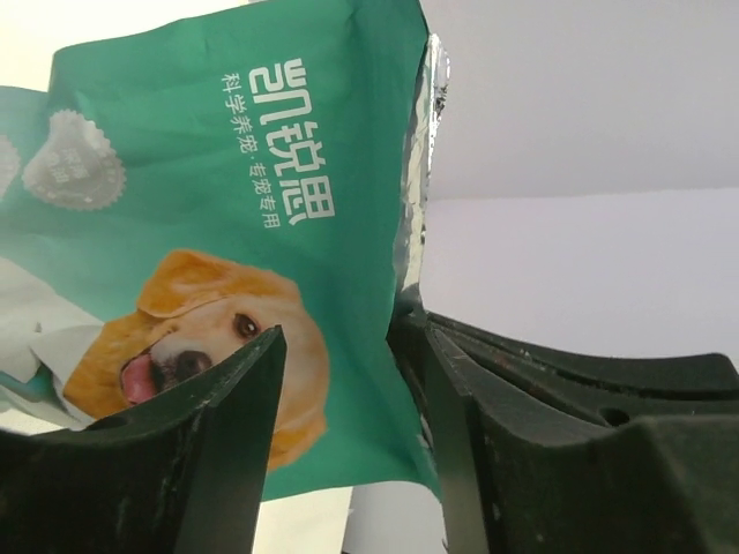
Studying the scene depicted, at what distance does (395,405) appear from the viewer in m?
0.205

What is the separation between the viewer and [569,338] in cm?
81.7

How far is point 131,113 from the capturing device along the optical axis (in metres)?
0.163

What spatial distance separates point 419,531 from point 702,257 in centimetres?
69.6

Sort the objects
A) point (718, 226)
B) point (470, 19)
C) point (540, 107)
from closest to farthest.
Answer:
point (470, 19) → point (540, 107) → point (718, 226)

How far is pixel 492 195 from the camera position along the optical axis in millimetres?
951

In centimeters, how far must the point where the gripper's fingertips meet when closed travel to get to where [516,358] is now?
5.5

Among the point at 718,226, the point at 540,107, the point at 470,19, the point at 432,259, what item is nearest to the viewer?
the point at 470,19

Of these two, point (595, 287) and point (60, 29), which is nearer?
point (60, 29)

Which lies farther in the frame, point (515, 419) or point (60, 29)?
point (60, 29)

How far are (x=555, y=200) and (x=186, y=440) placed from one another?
939 mm

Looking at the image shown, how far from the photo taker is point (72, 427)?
0.764 ft

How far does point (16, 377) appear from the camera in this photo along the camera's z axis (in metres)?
0.225

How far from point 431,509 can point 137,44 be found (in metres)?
0.864

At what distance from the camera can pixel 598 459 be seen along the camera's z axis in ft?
0.128

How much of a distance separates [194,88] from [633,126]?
70.9 centimetres

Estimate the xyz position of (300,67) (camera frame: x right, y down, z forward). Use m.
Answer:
(-0.025, -0.076, 0.159)

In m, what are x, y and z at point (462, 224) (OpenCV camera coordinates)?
(0.194, -0.125, 0.974)

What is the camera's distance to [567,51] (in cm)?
56.4

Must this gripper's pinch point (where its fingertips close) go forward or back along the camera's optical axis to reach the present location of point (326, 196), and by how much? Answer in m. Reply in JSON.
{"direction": "forward", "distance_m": 0.033}

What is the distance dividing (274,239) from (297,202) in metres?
0.020

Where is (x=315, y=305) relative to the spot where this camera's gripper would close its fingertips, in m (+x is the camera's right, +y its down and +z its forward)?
(-0.019, -0.009, 0.053)

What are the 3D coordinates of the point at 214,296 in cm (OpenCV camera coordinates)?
(-7.2, 0.6, 20.5)

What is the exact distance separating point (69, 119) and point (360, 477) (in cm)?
19.5

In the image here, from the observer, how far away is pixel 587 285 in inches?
32.64

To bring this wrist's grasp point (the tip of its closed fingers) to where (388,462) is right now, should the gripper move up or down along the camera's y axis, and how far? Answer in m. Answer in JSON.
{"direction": "down", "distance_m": 0.068}

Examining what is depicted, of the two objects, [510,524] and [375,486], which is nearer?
[510,524]
